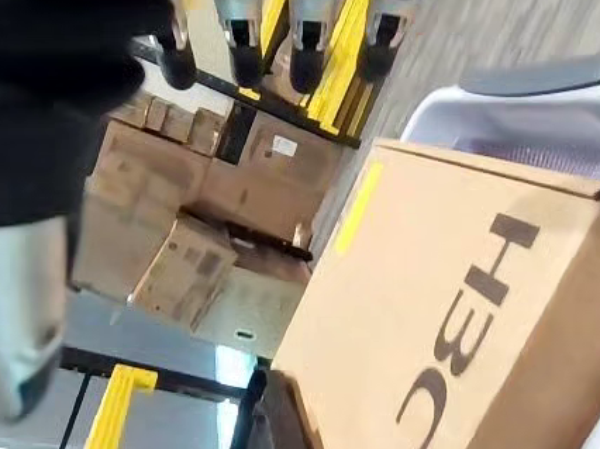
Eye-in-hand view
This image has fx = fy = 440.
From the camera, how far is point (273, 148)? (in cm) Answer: I'd estimate 165.2 centimetres.
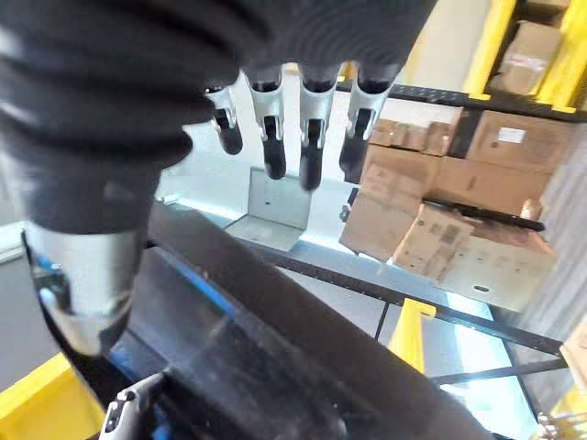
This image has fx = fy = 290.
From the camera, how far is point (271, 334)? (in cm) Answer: I'd estimate 9.6 centimetres.
